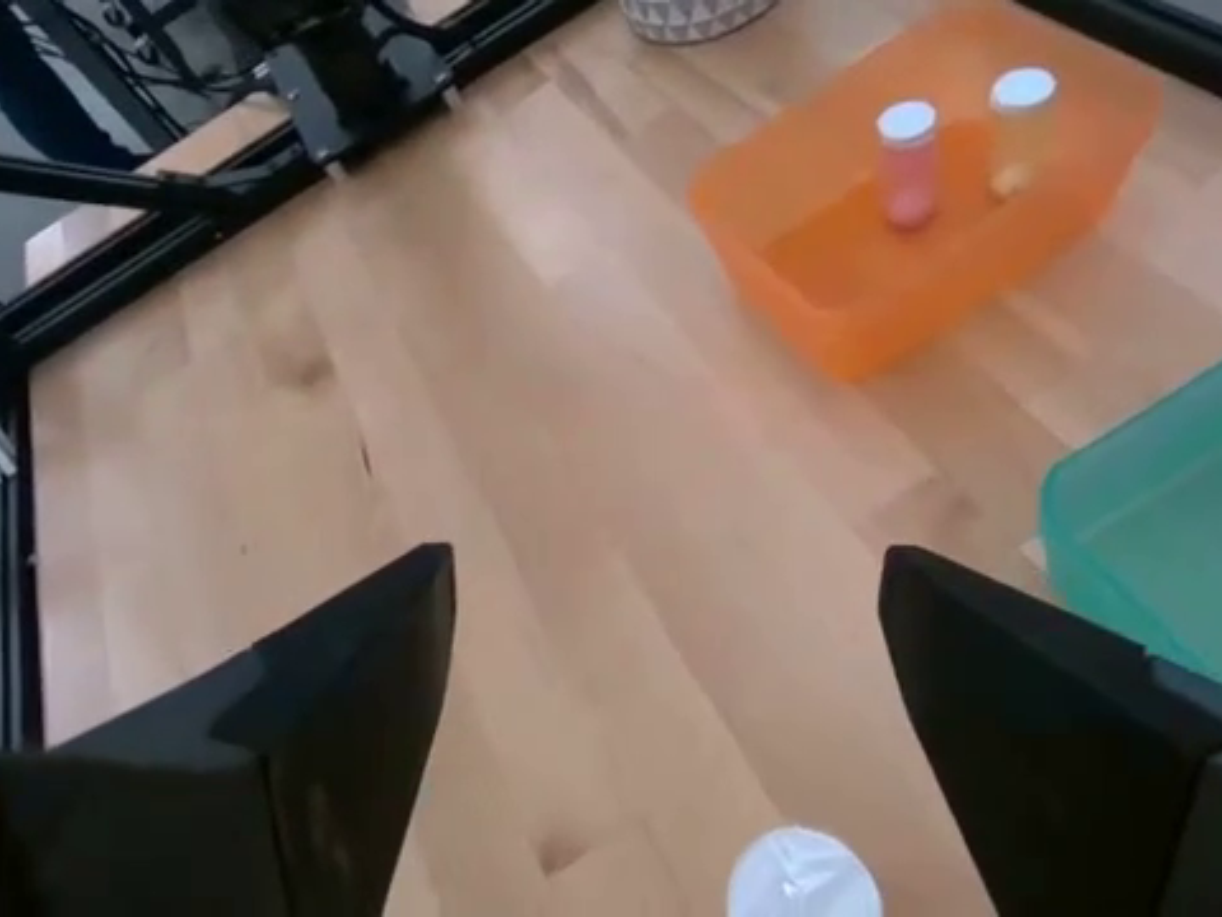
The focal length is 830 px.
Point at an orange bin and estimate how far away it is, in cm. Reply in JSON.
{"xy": [879, 304], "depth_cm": 36.5}
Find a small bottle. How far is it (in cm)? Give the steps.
Position in the image: (907, 126)
Edge pixels: (905, 103), (911, 228)
Span in pixels = √((911 - 905)² + (228 - 103)²) = 125 px
True span ≈ 6.4 cm
Depth = focal length × true span / span in pixels = 830 × 6.4 / 125 = 42.5 cm
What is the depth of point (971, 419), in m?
0.382
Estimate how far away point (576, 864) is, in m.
0.336
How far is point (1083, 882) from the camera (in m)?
0.071
